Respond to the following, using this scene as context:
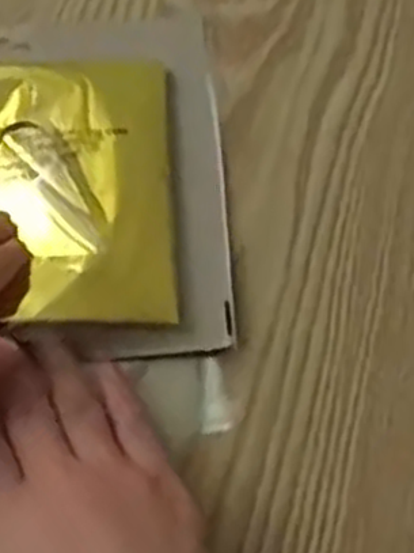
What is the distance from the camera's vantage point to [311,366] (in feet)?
1.330

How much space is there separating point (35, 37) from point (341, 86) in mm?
148

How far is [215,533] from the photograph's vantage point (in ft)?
1.245

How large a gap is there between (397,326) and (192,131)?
0.411 ft

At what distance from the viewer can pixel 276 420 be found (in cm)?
39.7

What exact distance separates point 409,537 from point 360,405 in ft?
0.171

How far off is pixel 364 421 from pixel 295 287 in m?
0.062

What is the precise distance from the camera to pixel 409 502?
389 mm

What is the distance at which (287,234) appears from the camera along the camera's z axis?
0.422m

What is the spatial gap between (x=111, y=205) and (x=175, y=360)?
2.73 inches

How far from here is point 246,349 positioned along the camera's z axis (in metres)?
0.403

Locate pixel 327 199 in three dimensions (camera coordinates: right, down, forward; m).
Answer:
(0.054, -0.035, 0.430)

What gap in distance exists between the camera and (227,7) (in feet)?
1.522

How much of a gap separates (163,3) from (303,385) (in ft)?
0.645

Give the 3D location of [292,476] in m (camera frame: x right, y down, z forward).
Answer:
(0.033, 0.077, 0.390)

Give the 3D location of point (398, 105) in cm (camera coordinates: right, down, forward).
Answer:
(9.1, -8.1, 44.9)

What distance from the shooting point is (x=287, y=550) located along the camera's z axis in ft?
1.248

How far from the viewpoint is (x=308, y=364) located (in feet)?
1.329
